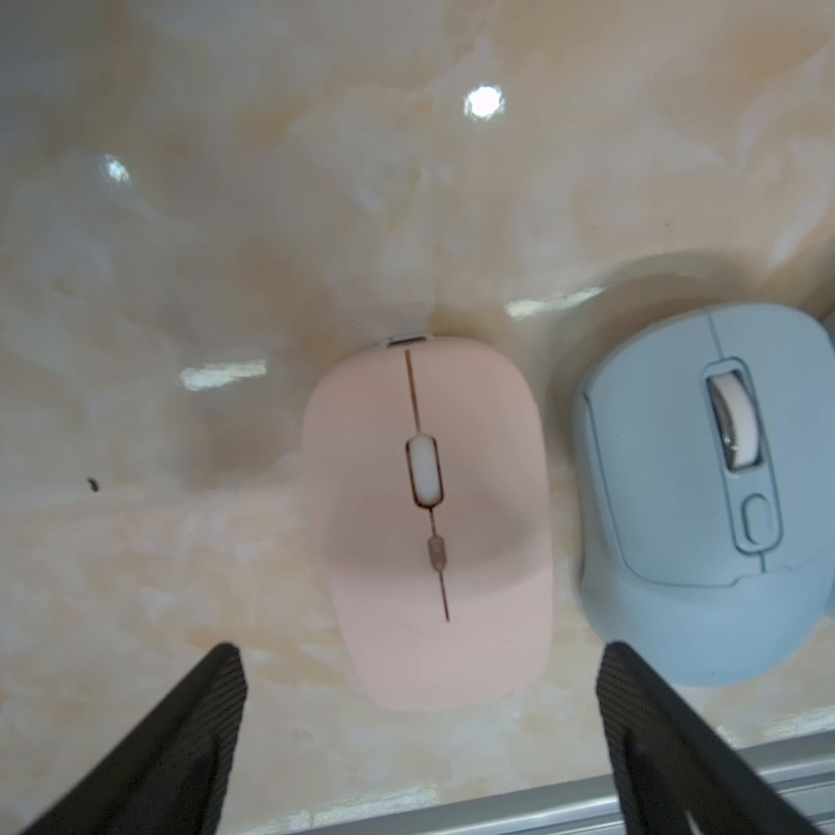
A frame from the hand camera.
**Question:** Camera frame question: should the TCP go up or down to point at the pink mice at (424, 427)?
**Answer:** Up

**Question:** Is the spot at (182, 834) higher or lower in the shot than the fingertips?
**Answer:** Lower

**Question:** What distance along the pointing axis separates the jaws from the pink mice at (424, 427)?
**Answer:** 27 millimetres

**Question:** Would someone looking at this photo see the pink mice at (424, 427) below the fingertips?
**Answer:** No

